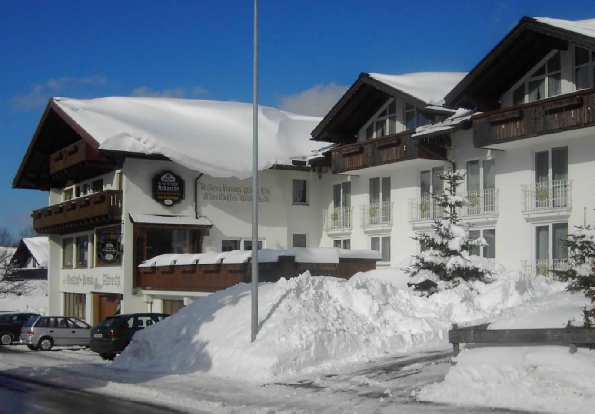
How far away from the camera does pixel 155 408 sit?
1423cm

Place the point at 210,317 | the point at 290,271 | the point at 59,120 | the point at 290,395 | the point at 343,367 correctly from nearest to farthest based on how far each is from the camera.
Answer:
the point at 290,395 < the point at 343,367 < the point at 210,317 < the point at 290,271 < the point at 59,120

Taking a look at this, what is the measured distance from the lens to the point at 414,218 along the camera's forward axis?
106 feet

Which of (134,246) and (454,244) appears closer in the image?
(454,244)

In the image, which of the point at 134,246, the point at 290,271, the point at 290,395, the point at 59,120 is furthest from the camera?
the point at 59,120

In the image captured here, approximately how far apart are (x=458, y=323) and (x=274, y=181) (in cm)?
1981

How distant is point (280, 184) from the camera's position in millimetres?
39412

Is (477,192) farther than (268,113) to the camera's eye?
No

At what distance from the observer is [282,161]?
127ft

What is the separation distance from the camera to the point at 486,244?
80.2 feet

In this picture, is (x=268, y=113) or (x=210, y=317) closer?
(x=210, y=317)

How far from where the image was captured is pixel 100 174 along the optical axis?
130 ft

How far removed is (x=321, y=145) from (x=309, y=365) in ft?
80.9

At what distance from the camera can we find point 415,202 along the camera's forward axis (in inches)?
1280

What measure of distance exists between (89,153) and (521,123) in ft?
66.4

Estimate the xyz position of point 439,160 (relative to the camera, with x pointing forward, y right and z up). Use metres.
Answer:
(30.84, 5.55, 1.81)

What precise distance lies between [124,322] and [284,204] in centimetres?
1520

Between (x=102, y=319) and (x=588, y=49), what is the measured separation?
26.7 metres

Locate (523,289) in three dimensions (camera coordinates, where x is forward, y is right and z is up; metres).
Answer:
(22.99, 6.62, -2.42)

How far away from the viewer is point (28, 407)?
1426 centimetres

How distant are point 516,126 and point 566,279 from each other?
11.6m

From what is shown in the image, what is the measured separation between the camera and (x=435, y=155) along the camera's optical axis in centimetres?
3046

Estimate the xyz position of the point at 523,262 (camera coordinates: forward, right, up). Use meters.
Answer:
(27.67, 7.94, -1.95)
